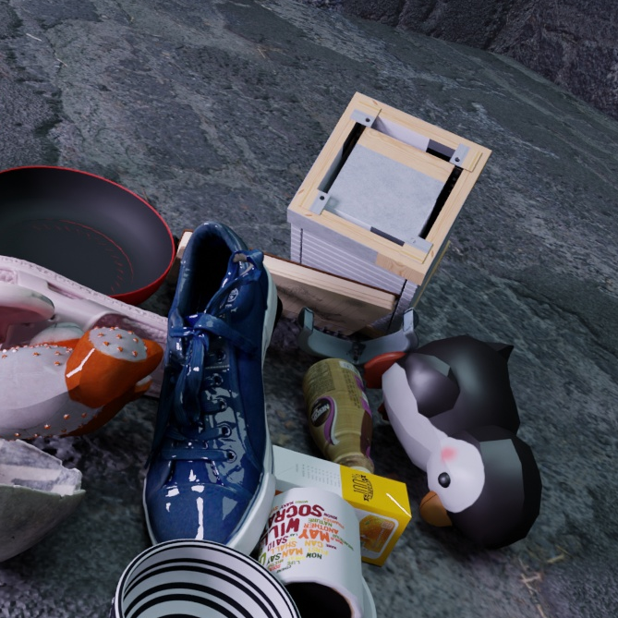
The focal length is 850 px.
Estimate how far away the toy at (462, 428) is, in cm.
75.8
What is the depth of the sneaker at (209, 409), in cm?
64.9
